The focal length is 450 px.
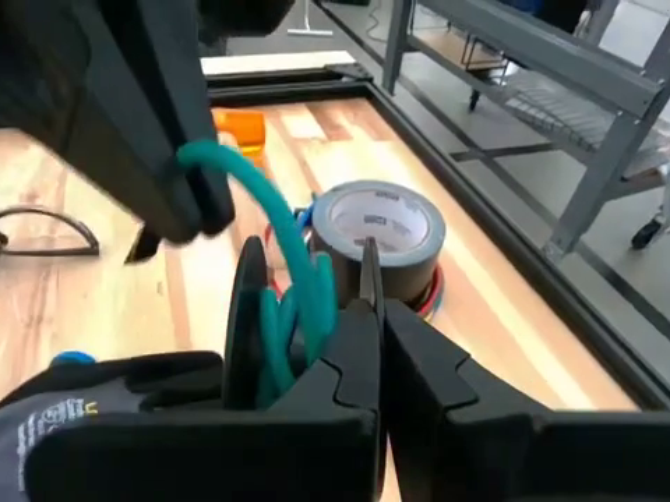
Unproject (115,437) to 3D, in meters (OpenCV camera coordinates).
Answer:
(-0.017, 0.014, 0.034)

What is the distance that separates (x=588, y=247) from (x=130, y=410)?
180.9cm

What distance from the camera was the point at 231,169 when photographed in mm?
99

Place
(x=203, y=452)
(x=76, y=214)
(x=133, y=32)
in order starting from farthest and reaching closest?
(x=76, y=214) → (x=133, y=32) → (x=203, y=452)

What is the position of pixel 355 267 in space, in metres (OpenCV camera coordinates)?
(0.015, 0.011, 0.328)

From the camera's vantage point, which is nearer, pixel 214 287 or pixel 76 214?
pixel 214 287

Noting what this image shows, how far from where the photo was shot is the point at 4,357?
322 mm

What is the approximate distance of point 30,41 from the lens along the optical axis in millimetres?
94

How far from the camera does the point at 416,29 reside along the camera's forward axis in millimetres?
2070

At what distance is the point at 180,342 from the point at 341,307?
0.419 ft

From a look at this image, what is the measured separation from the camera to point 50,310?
0.36 m

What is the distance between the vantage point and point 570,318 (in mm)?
387

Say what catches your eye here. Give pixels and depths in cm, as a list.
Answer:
- tape roll [377,222]: 39.7 cm

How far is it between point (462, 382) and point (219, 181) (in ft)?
0.23

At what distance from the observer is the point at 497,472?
0.151 feet

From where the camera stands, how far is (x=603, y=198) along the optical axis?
1306 millimetres

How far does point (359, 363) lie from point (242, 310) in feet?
0.14

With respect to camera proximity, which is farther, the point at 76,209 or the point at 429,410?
the point at 76,209
